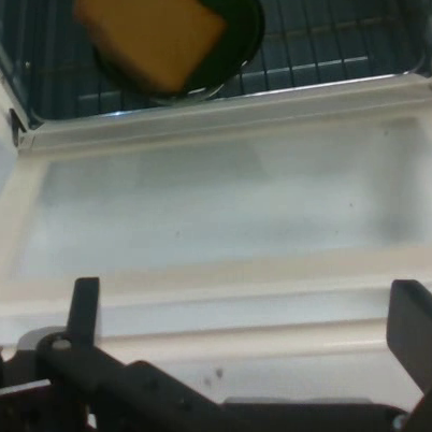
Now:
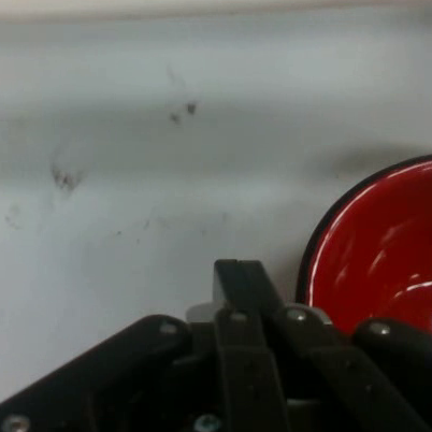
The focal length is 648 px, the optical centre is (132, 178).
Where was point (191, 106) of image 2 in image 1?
[219, 372]
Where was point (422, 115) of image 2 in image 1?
[390, 380]
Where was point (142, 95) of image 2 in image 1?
[184, 365]
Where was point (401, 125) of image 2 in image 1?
[375, 388]
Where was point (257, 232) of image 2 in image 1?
out of view
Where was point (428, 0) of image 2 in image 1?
[365, 351]
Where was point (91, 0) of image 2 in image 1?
[145, 356]
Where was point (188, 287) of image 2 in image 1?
out of view
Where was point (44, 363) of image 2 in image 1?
out of view
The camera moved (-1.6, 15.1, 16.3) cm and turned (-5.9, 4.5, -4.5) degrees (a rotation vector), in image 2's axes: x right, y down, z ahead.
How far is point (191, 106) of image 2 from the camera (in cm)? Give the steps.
Match in image 1: (219, 372)
Lens distortion: small
Without the rotation = (219, 372) rotated by (5.9, -4.5, 4.5) degrees = (154, 304)
Shift in y = 304 - 106 = 198 px
Pixels from centre = 304 - 178 = 126 px
Depth = (focal length * move down - pixels from centre * move ahead) / shift = (648 * 15.1 - 126 * 16.3) / 198 = (9784.8 - 2053.8) / 198 = 7731 / 198 = 39.0 cm
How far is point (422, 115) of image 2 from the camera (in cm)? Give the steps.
Match in image 1: (390, 380)
Lens distortion: small
Without the rotation = (390, 380) rotated by (5.9, -4.5, 4.5) degrees = (314, 321)
Shift in y = 321 - 115 = 206 px
Pixels from centre = 321 - 178 = 143 px
Depth = (focal length * move down - pixels from centre * move ahead) / shift = (648 * 15.1 - 143 * 16.3) / 206 = (9784.8 - 2330.9) / 206 = 7453.9 / 206 = 36.2 cm
